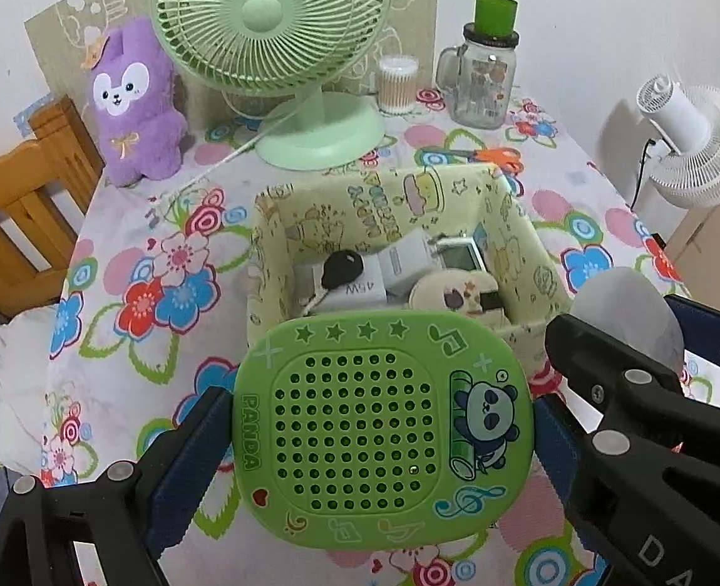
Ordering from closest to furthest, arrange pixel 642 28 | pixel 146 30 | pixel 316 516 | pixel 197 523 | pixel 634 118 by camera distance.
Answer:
1. pixel 316 516
2. pixel 197 523
3. pixel 146 30
4. pixel 642 28
5. pixel 634 118

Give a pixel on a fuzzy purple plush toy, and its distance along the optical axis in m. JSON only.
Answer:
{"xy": [135, 104], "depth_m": 0.382}

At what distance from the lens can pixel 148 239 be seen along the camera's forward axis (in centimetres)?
40.2

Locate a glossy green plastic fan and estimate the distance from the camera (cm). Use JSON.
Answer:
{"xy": [276, 17], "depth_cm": 25.0}

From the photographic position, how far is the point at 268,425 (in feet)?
0.352

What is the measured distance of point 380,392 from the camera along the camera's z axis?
4.29 inches

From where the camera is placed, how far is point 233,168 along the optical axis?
18.21 inches

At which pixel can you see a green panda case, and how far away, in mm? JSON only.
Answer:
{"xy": [382, 427], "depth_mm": 105}

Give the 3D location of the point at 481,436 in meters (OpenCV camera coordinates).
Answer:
(0.035, 0.042, 0.102)

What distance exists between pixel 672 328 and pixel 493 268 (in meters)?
0.208

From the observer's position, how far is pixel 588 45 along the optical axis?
0.519 m

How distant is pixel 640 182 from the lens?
620 mm

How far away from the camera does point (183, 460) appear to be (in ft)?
0.259

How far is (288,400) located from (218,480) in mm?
208

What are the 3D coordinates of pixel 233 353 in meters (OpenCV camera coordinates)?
(-0.110, 0.052, 0.319)

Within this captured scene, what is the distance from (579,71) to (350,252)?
2.095ft

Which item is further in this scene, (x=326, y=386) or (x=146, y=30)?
(x=146, y=30)

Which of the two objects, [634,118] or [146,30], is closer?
[146,30]

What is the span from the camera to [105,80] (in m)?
0.360

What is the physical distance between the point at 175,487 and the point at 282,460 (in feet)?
0.124
